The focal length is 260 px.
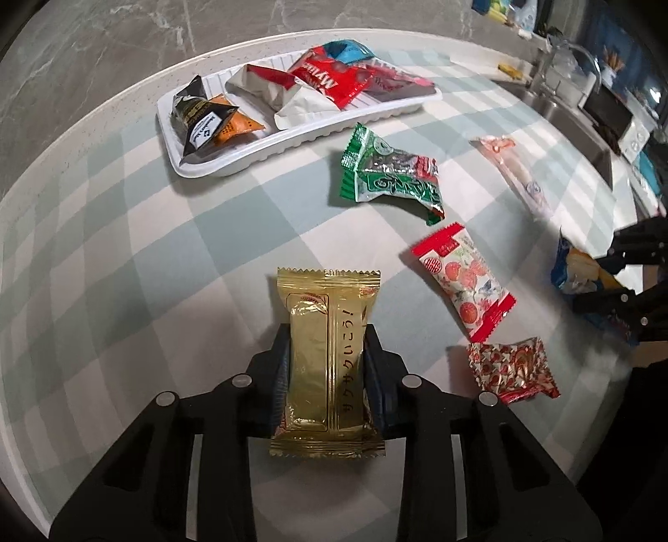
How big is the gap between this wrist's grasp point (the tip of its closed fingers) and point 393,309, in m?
0.039

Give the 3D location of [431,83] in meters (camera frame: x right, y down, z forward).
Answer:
(0.111, -0.195, 0.204)

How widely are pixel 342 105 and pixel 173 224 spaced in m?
0.175

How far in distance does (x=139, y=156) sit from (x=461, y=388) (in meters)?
0.329

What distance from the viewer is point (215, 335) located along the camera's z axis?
0.125 m

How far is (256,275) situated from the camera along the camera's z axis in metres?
0.141

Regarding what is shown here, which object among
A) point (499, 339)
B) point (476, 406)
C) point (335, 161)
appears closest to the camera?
point (476, 406)

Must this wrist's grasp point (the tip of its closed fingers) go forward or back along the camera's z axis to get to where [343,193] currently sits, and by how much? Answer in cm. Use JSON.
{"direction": "forward", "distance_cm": 2.4}

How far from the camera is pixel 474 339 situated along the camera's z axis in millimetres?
125

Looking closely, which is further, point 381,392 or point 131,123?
point 131,123

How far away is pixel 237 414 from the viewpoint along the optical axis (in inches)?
2.45

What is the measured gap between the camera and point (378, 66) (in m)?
0.217

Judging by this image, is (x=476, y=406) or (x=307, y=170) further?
(x=307, y=170)

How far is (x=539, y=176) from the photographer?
208 millimetres

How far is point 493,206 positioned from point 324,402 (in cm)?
19.2

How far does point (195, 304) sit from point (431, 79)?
0.429 metres

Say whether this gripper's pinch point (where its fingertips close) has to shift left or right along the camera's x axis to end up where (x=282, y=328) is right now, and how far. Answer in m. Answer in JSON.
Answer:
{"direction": "left", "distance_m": 0.019}

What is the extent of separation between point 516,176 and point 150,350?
32.7 cm

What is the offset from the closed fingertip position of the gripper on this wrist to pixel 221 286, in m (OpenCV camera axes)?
(-0.059, -0.024, 0.007)

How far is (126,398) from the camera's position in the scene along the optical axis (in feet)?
0.333

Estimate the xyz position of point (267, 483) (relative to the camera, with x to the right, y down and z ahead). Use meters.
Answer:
(-0.029, 0.106, 0.091)

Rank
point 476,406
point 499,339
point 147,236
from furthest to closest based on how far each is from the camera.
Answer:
point 147,236 > point 499,339 > point 476,406

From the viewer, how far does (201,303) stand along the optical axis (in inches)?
5.20

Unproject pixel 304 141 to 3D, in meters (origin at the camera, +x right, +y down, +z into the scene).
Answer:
(-0.018, -0.102, 0.190)

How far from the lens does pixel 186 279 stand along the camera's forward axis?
0.452 ft

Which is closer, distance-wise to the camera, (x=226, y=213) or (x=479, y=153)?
(x=226, y=213)

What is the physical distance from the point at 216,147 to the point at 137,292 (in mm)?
123
